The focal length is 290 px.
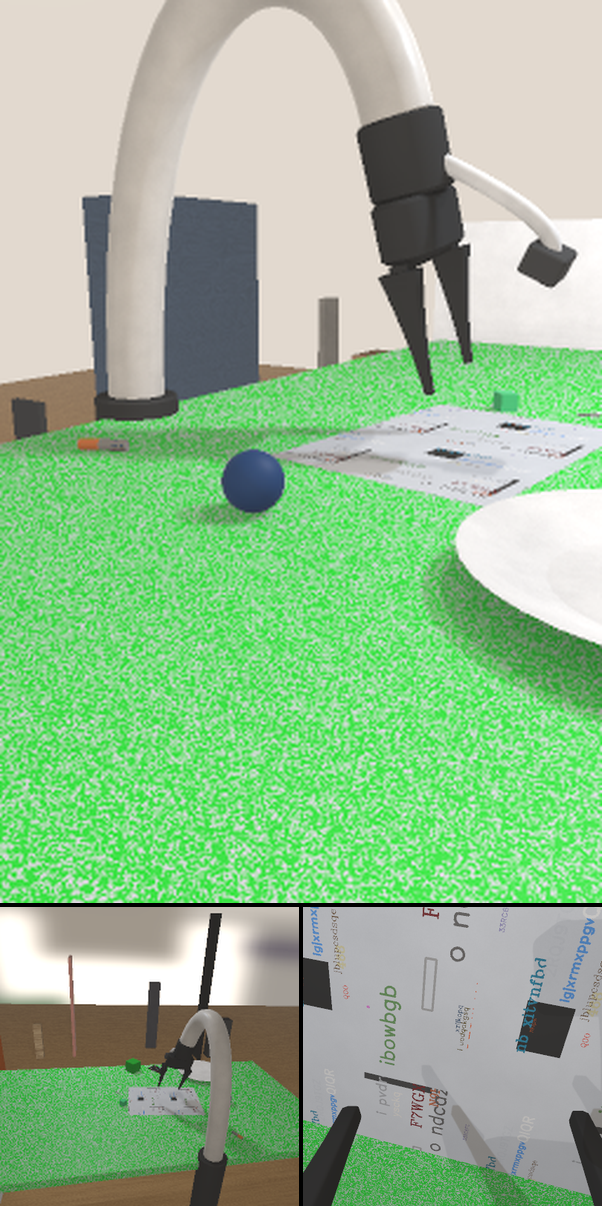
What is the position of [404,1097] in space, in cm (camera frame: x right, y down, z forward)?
(-3.2, 2.7, 20.3)

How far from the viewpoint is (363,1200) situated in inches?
10.73

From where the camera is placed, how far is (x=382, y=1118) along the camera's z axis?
0.218m

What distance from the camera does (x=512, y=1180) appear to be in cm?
21.7

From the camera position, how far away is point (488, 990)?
0.505 feet

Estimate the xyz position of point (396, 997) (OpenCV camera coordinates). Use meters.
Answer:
(-0.032, -0.034, 0.169)

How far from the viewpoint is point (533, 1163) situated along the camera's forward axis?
20.4 cm

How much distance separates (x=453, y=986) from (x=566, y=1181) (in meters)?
0.154

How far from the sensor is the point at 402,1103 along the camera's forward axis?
0.206 m

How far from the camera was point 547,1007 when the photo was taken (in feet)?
0.493

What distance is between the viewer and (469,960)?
5.85 inches

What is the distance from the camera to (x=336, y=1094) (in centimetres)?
21.7

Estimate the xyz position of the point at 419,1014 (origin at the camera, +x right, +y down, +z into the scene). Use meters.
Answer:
(-0.019, -0.025, 0.170)
